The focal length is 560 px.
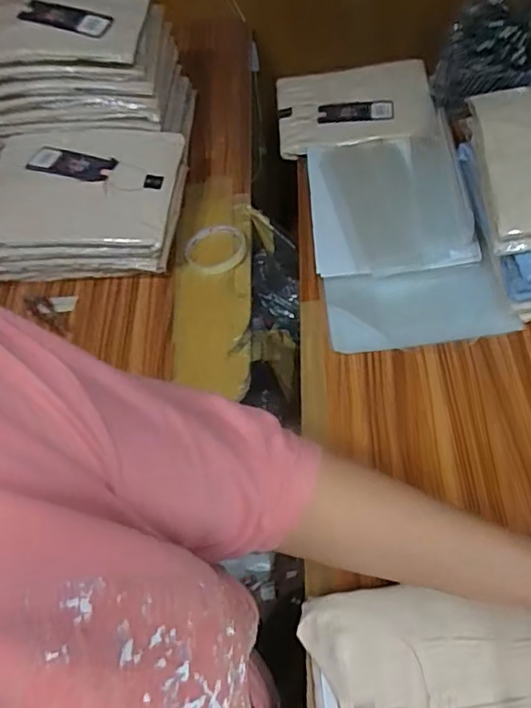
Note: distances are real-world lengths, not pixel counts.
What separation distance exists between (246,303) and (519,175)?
36.3 cm

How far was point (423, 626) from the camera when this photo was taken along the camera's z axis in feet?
1.468

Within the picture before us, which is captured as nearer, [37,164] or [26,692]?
[26,692]

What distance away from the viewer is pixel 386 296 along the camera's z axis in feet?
2.338

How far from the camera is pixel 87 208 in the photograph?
0.793 metres

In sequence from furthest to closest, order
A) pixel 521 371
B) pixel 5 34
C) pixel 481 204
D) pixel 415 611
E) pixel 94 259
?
pixel 5 34 > pixel 94 259 > pixel 481 204 > pixel 521 371 > pixel 415 611

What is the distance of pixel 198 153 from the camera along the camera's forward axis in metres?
0.977

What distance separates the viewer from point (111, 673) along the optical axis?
20.6cm

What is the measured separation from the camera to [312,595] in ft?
1.646

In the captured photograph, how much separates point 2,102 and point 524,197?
2.335 feet

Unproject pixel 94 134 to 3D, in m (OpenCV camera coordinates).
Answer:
(-0.233, -0.308, 0.858)

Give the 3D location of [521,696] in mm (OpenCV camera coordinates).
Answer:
(199, 266, 400)

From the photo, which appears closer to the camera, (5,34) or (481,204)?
(481,204)

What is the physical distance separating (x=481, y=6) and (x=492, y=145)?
281 millimetres

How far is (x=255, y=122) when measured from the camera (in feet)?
4.416

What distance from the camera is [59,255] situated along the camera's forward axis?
784 mm

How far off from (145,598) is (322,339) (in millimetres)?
491

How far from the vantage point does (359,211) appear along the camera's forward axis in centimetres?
88.4

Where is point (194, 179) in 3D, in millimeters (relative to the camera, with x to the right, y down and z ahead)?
(-104, -272, 924)

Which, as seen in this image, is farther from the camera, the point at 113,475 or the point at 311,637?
the point at 311,637

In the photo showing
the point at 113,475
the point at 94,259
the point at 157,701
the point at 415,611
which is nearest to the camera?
the point at 157,701

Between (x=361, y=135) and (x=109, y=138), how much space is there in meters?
0.373

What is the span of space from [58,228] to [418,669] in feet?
2.190
